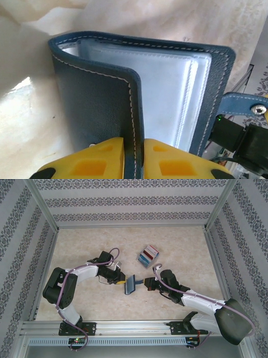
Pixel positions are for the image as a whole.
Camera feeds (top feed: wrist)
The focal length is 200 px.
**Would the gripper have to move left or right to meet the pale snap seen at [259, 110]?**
right

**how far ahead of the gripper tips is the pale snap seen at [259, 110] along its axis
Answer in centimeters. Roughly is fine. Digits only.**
5

